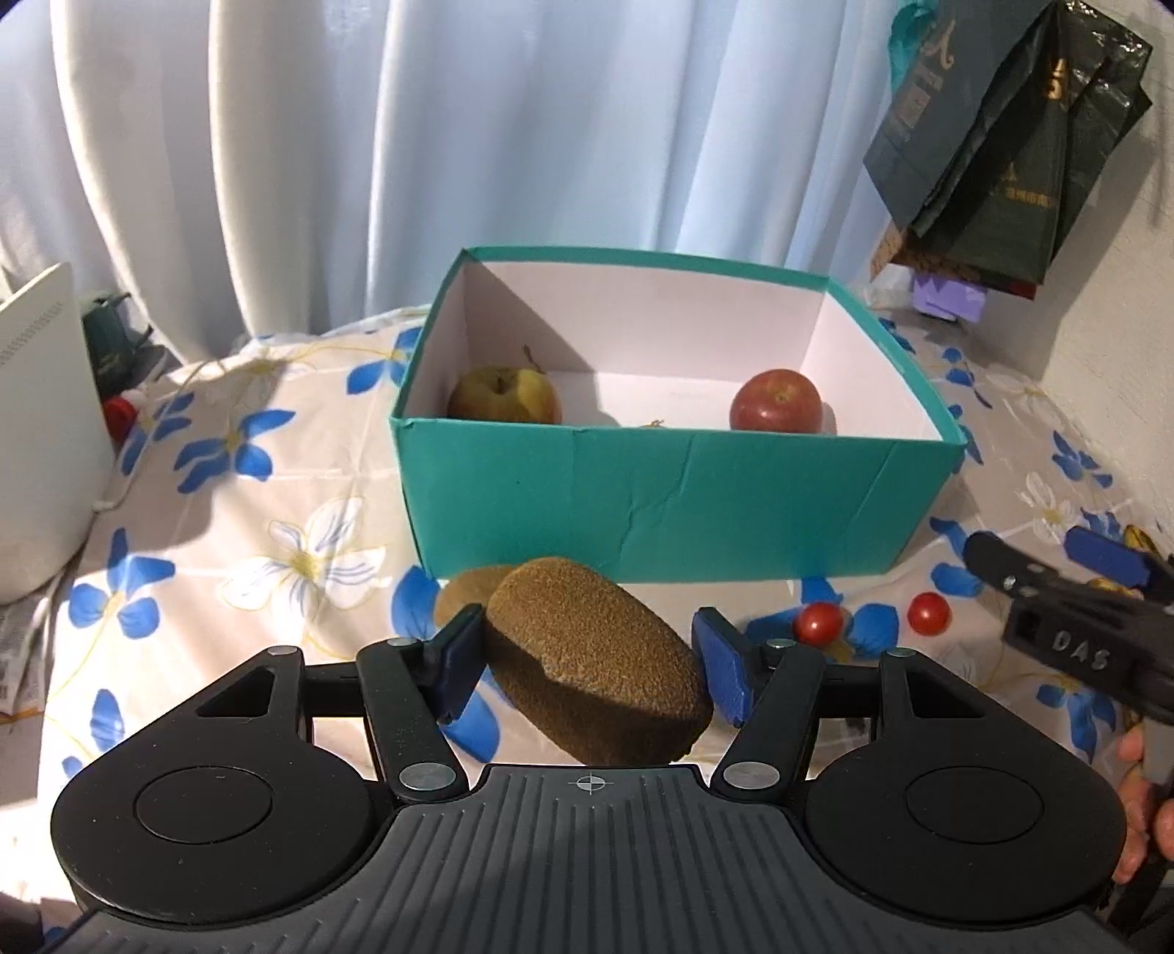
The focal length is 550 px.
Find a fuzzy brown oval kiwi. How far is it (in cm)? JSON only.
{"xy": [599, 668], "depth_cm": 12.1}
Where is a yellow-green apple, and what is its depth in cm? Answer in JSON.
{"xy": [505, 394], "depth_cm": 31.4}
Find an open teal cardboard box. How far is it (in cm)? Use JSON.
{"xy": [660, 500], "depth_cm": 24.4}
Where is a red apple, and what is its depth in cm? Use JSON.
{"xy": [775, 402], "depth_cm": 34.6}
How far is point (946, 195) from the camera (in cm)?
34.8
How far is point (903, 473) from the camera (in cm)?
24.2
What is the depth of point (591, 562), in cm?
27.6
